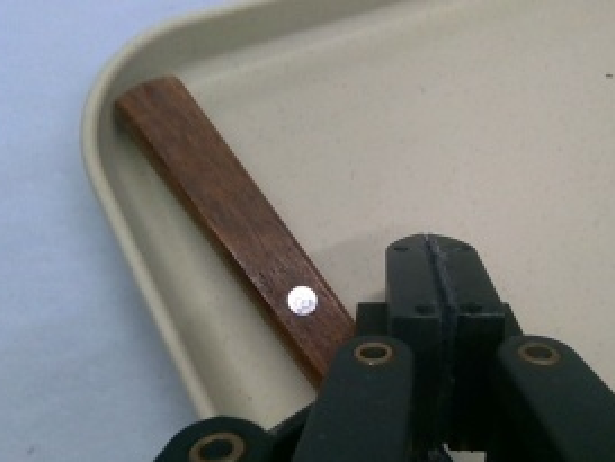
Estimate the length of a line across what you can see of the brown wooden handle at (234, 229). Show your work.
True size ≈ 1.5 cm
Edges: (213, 245), (269, 204)
Apparent size = √((269 - 213)² + (245 - 204)²) = 69 px
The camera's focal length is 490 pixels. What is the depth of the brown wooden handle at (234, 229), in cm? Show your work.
Distance = focal length × true size / apparent size = 490 × 1.5 / 69 = 10.7 cm
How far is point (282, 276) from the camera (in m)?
0.10
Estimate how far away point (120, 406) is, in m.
0.10
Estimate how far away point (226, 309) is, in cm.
10.6
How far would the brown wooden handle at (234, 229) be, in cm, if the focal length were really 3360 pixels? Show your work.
Distance = focal length × true size / apparent size = 3360 × 1.5 / 69 = 73.0 cm
